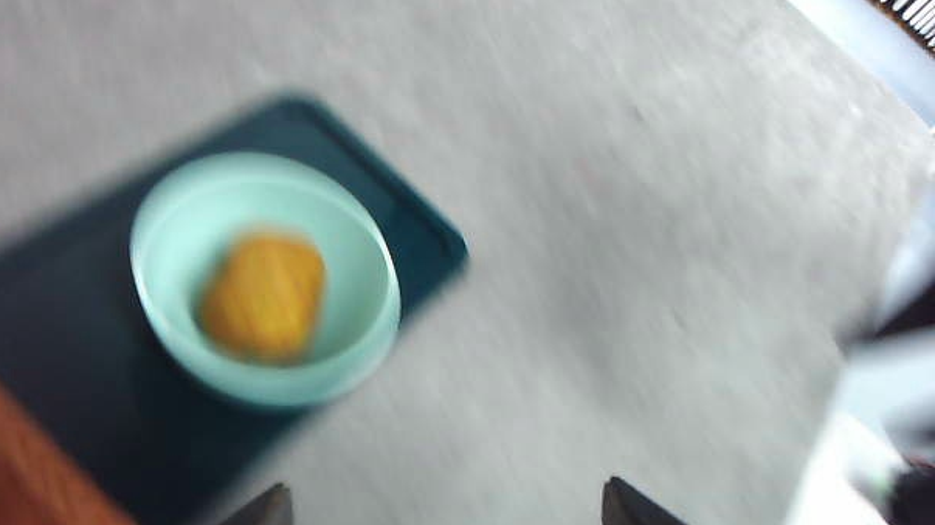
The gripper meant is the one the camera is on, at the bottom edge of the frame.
does the tool need to go right to center on the teal bowl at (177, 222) Answer: No
Would the gripper still be short of the yellowish fruit after advancing 100 mm in the direction it points? Answer: Yes
Looking at the gripper, is the yellowish fruit off to its left or its right? Answer: Left
The gripper tips — how far from the plate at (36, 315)? A rough figure will do. Answer: 296 mm
Would the hand remain short of the teal bowl following a 500 mm forward move along its axis? Answer: No
